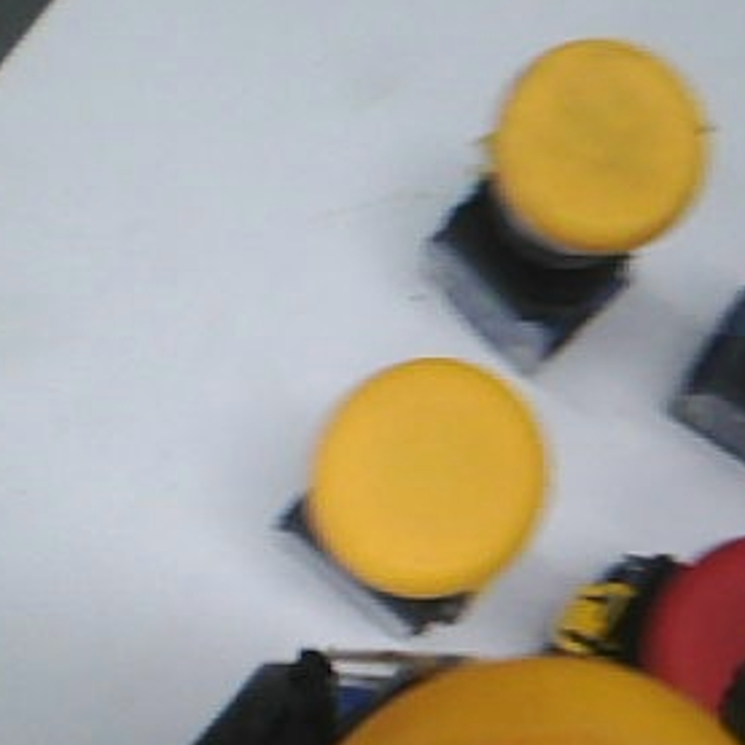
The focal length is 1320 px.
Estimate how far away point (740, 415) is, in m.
0.274
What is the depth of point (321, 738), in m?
0.116
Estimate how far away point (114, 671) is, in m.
0.262
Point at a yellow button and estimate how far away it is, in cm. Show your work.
Location: (603, 133)
Edges: (490, 146), (703, 146)
Span in pixels = 703 − 490 = 213 px
Actual span ≈ 3.7 cm
Distance = focal length × actual span ÷ span in pixels = 1320 × 3.7 ÷ 213 = 22.9 cm
